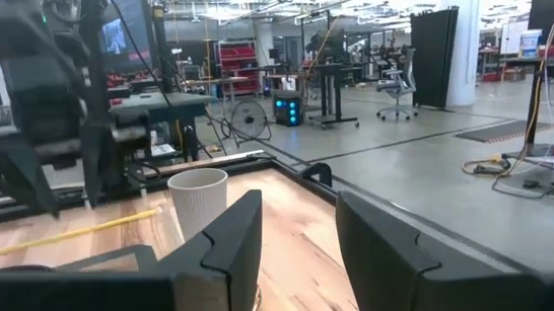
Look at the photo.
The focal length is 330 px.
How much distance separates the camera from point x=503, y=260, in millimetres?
1755 millimetres
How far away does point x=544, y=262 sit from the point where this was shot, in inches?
67 inches
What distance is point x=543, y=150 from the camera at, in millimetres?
2959 millimetres
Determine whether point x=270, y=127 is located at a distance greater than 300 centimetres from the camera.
Yes
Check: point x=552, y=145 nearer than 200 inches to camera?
Yes
